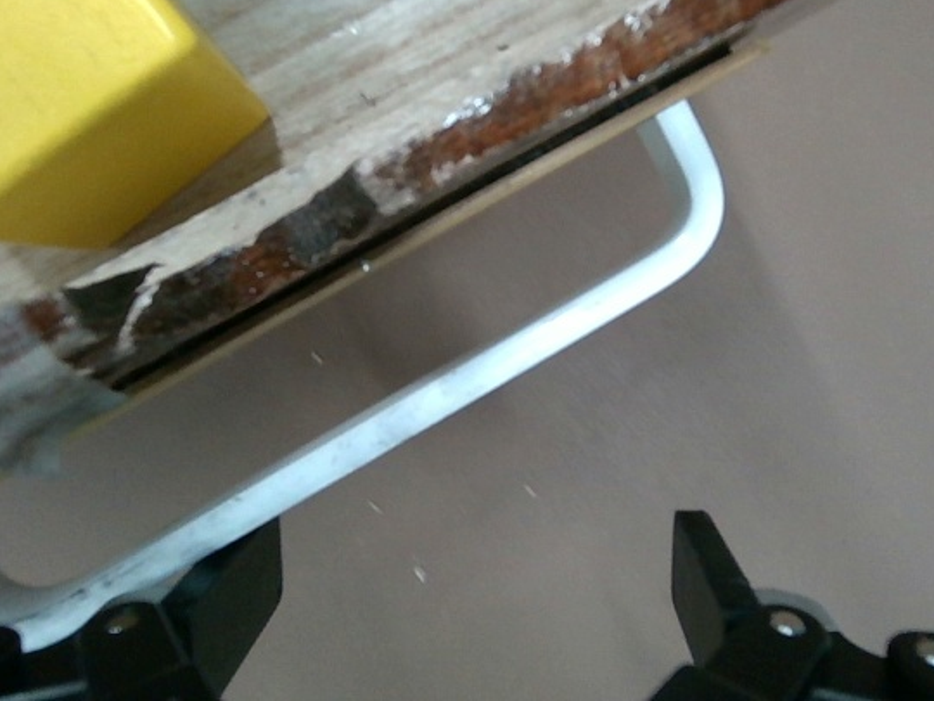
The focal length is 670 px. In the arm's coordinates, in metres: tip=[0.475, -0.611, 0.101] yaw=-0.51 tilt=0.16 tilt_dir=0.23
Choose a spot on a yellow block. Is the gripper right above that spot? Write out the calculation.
Yellow block: at (99, 102)
Spot straight below the gripper: (461, 451)
Gap right in the image ~ -0.057 m
Gap up in the image ~ 0.090 m
Image right, in the arm's axes = (cos(yaw), sin(yaw)) = (cos(-0.51), sin(-0.51)) = (0.873, -0.488)
Image up, in the arm's axes = (-sin(yaw), cos(yaw)) = (0.488, 0.873)
Move = gap right * image right + gap up * image up = -0.057 * (0.873, -0.488) + 0.090 * (0.488, 0.873) = (-0.006, 0.106) m
Goal = tip + move = (0.475, -0.611) + (-0.006, 0.106) = (0.469, -0.505) m
Length of the move = sqrt((-0.006)**2 + 0.106**2) = 0.106 m
Lined up (within 0.02 m)? 0.106 >= 0.02, so no
